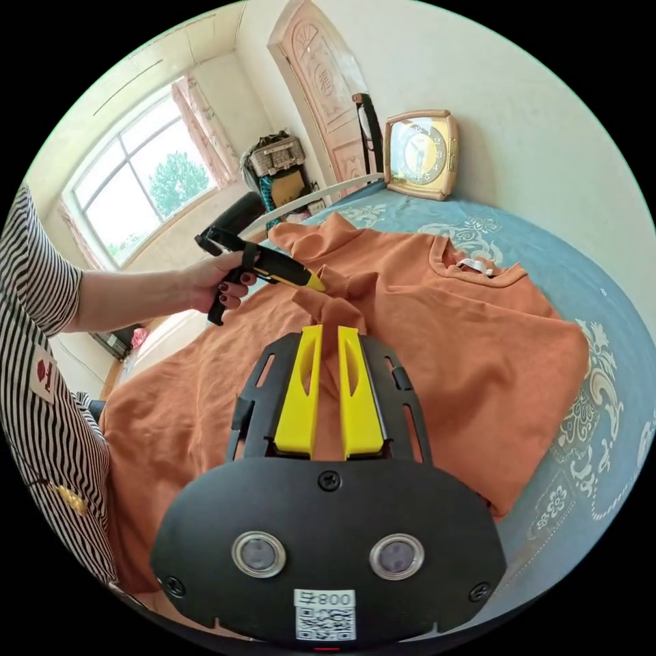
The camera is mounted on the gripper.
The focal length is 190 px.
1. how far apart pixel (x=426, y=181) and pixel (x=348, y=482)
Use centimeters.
89.3 cm
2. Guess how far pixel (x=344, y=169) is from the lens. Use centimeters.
128.4 cm
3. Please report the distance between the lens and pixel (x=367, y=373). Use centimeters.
8.6 cm
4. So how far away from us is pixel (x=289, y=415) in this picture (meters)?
0.069 m
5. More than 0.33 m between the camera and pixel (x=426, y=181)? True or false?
True
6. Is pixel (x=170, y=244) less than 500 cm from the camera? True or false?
True
